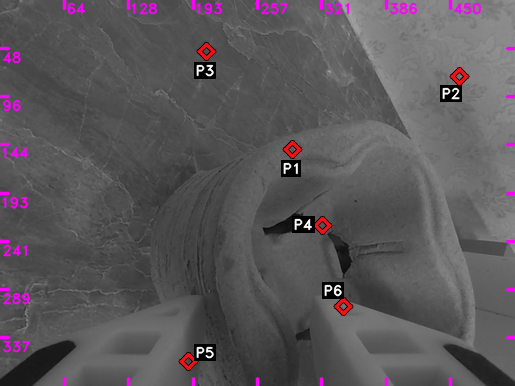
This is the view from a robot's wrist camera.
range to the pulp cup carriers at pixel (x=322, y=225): 14 cm
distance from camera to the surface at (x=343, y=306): 8 cm
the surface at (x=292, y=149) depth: 9 cm
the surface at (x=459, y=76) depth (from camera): 28 cm
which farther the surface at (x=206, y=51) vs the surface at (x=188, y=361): the surface at (x=206, y=51)
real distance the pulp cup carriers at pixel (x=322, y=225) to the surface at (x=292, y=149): 6 cm
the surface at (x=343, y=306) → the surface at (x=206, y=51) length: 17 cm
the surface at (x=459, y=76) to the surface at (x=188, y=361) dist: 32 cm
